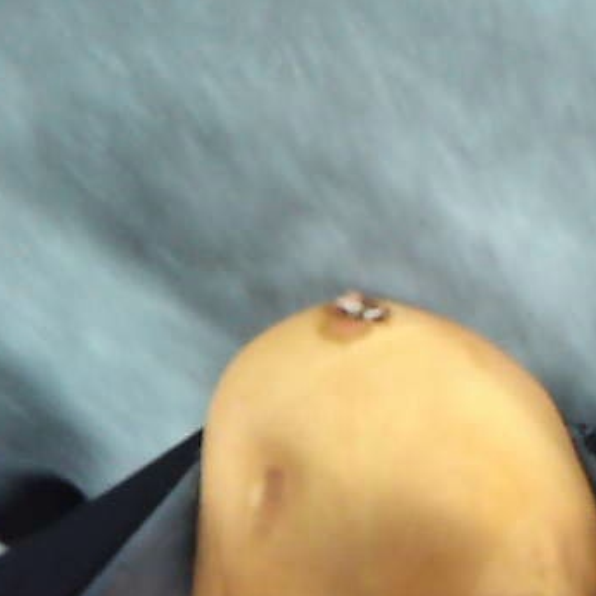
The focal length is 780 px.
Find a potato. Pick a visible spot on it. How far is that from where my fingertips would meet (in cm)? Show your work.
Where the fingertips would meet: at (405, 446), depth ≈ 13.4 cm
Potato: at (398, 501), depth ≈ 9.0 cm
Forward = object depth - fingertip depth = 9.0 - 13.4 = -4.4 cm
Right of the fingertips ≈ -0.1 cm
Down from the fingertips ≈ -0.2 cm
Straight-line distance = sqrt(forward^2 + right^2 + down^2) = sqrt((-4.4)^2 + (-0.1)^2 + (-0.2)^2) = 4.4 cm
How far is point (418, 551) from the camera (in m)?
0.088
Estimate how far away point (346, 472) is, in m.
0.091
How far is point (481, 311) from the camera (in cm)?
13.2
